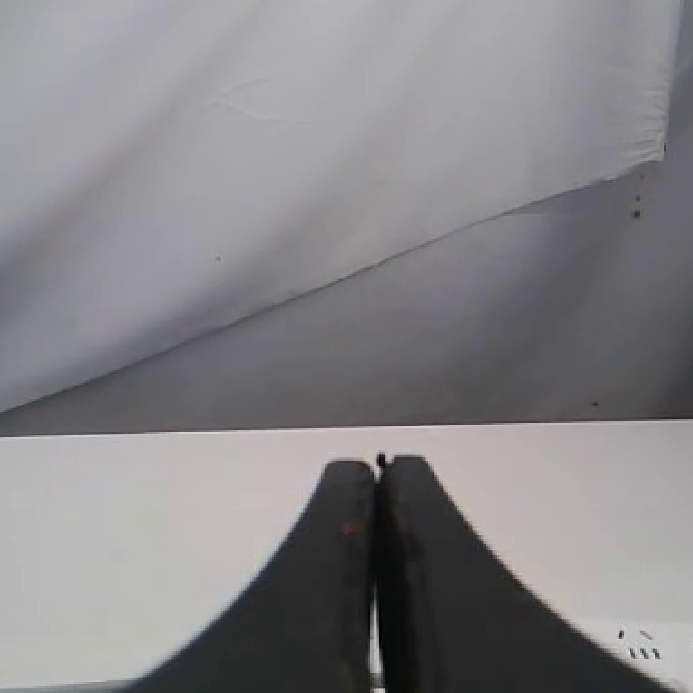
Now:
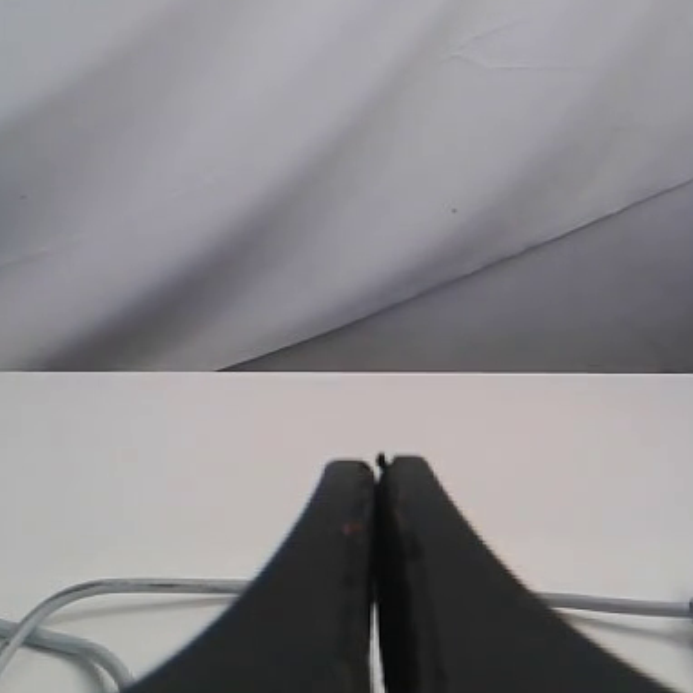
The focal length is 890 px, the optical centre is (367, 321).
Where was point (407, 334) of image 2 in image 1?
[167, 386]
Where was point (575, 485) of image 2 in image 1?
hidden
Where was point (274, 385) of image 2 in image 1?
[9, 451]
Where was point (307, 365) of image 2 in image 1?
[55, 422]
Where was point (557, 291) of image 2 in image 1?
[321, 340]
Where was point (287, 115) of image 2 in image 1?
[31, 153]
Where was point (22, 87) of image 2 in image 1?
out of view
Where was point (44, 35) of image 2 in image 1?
out of view
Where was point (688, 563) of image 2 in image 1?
hidden
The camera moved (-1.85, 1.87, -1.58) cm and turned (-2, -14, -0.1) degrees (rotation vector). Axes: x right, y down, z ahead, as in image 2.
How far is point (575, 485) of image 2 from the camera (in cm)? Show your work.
Match in image 1: hidden, so can't triangulate
Estimated depth ≈ 55.8 cm
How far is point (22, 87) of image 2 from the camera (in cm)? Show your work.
Match in image 1: out of view, so can't triangulate
Estimated depth ≈ 75.1 cm
